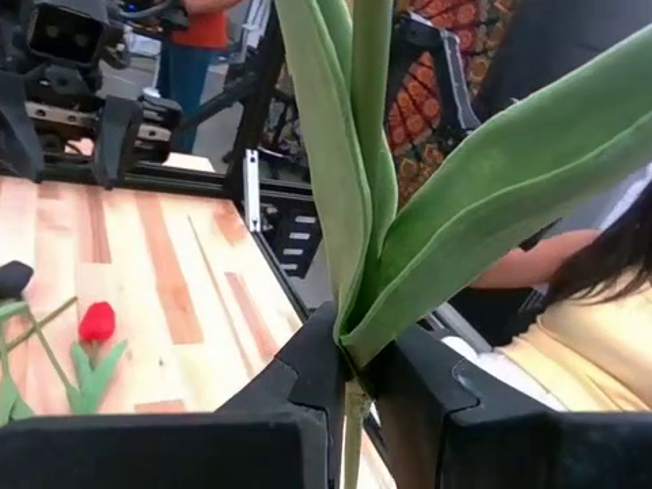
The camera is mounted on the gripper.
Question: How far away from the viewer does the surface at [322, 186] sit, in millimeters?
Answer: Approximately 94 mm.

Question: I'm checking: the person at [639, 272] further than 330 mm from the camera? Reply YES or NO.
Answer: YES.

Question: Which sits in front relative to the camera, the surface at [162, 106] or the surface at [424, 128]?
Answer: The surface at [162, 106].

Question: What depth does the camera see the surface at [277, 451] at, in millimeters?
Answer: Approximately 35 mm.

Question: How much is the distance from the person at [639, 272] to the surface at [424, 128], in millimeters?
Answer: Approximately 2001 mm.

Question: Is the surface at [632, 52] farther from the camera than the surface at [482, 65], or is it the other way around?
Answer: The surface at [482, 65].

